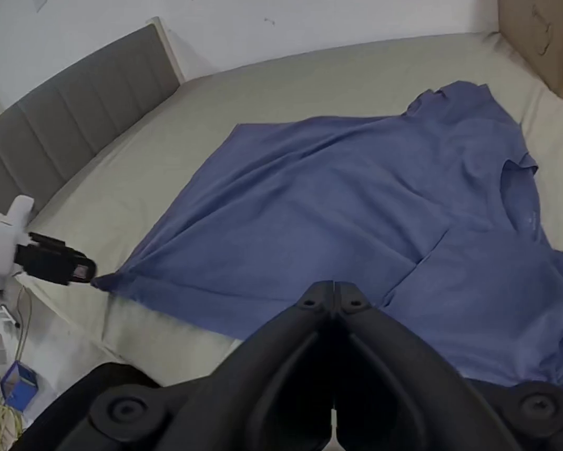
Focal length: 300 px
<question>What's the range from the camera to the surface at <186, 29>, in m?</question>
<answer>It's about 1.201 metres away.</answer>
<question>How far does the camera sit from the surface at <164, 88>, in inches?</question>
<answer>The surface at <164, 88> sits about 51.3 inches away.</answer>
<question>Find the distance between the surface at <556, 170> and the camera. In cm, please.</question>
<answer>Estimated at 30.6 centimetres.</answer>
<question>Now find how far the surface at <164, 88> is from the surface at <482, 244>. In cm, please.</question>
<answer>roughly 147.1 centimetres</answer>
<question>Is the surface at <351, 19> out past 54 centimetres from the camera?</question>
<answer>yes</answer>
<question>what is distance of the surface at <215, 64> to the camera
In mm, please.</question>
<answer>1306 millimetres from the camera.</answer>
